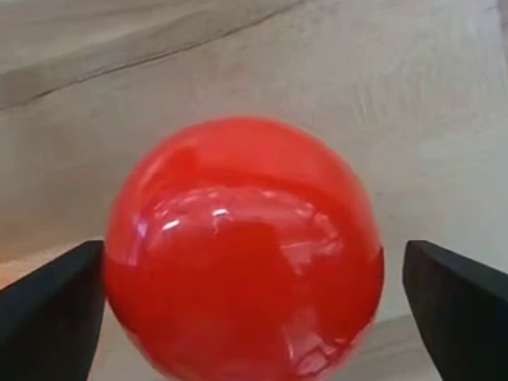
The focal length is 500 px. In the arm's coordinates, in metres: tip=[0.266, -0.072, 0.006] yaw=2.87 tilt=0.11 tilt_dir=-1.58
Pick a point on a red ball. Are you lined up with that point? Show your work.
Red ball: at (247, 256)
Spot straight below the gripper: (270, 263)
Offset right in the picture ~ -0.005 m
Offset up in the picture ~ 0.010 m
Picture right, in the arm's axes = (cos(yaw), sin(yaw)) = (cos(2.87), sin(2.87)) = (-0.963, 0.268)
Picture up, in the arm's axes = (-sin(yaw), cos(yaw)) = (-0.268, -0.963)
Move = offset right * picture right + offset up * picture up = -0.005 * (-0.963, 0.268) + 0.010 * (-0.268, -0.963) = (0.002, -0.011) m
Goal = tip + move = (0.266, -0.072) + (0.002, -0.011) = (0.268, -0.083) m
Distance to move = sqrt(0.002**2 + (-0.011)**2) = 0.011 m
Lined up (within 0.02 m)? 0.011 < 0.02, so yes
